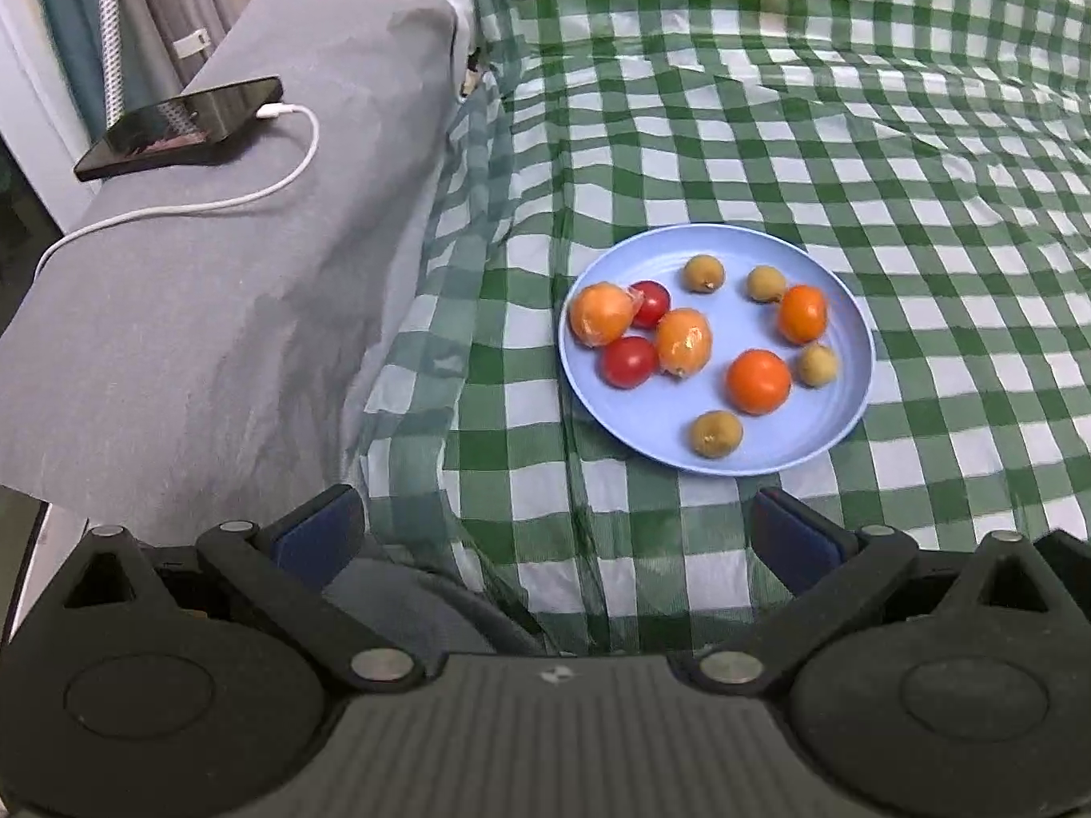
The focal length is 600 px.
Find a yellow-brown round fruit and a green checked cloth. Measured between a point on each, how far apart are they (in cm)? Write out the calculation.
Yellow-brown round fruit: pixel (717, 432), depth ~ 30.9 cm
Green checked cloth: pixel (921, 49), depth ~ 59.9 cm
Gap in the image plane ~ 57.9 cm
Depth gap = 59.9 - 30.9 = 29.0 cm
Distance = sqrt(gap in the image plane**2 + depth gap**2) = sqrt(57.9**2 + 29.0**2) = 64.8 cm
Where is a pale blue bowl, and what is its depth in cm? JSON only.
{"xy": [650, 418], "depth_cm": 33.8}
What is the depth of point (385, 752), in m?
0.045
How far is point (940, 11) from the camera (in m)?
0.558
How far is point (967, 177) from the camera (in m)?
0.453
